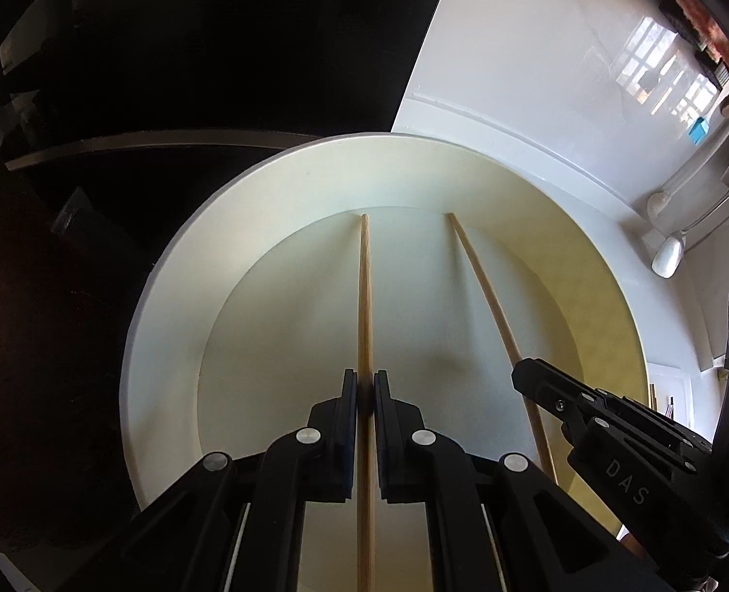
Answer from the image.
how far away is the point at (495,268) from the camera in this shot
(in inches)
Looks like 8.1in.
Taking depth into account, what's the distance between the point at (495,268) and the point at (313,132) in inches?
Just about 7.7in.
How far back from the lens is the point at (230,162) in inches?
8.9in from the camera.
How far is the point at (607,256) from the point at (284,339) in inches?
About 16.1in, straight-line.
